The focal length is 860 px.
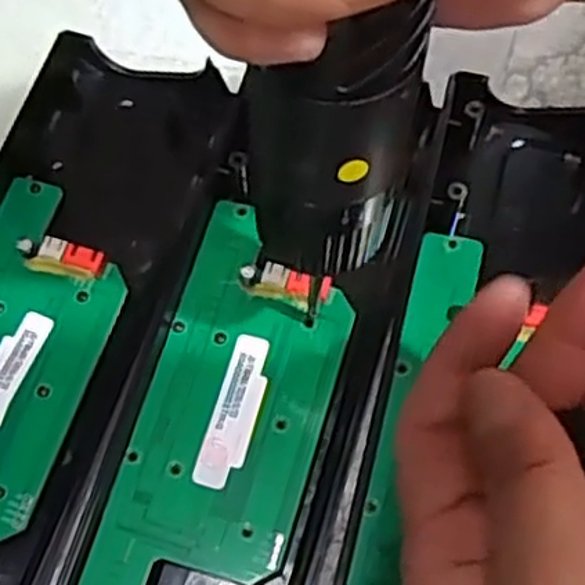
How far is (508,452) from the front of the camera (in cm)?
17.5

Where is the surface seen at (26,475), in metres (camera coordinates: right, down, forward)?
(-0.081, 0.055, 0.251)

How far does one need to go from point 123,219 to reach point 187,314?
0.145ft

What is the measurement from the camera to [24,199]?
29.2 cm

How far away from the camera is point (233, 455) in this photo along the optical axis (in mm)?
252

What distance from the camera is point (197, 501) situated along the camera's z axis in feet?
0.809

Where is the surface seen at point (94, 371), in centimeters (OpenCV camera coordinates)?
(-6.3, 2.5, 26.9)

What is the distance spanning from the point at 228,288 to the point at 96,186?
0.215ft

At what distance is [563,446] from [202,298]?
0.430ft

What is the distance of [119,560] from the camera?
238 mm

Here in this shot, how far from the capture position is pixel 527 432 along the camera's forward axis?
17.6 cm

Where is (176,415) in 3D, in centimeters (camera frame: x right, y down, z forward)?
(-3.6, 3.8, 25.9)

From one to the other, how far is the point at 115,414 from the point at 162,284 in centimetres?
4.5

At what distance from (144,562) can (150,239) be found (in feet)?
0.347

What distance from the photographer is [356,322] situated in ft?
0.889

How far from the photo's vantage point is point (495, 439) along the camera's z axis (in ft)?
0.591

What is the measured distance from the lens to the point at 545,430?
17.7 cm

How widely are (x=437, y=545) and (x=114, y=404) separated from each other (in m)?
0.124
